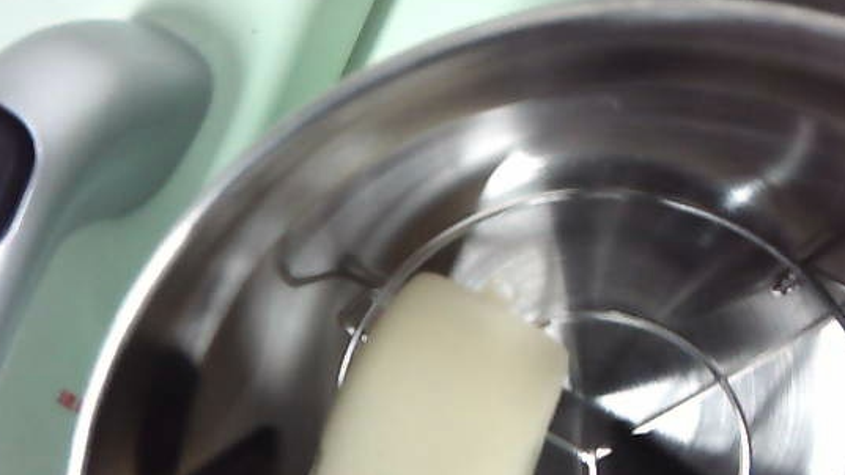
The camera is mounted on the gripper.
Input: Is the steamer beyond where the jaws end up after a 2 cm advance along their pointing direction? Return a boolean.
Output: False
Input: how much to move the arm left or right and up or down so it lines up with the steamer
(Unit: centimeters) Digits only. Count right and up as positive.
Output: 3.6, 5.7
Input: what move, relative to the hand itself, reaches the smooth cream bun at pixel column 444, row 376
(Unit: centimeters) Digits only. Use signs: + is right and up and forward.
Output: 0.0, 2.0, -1.0
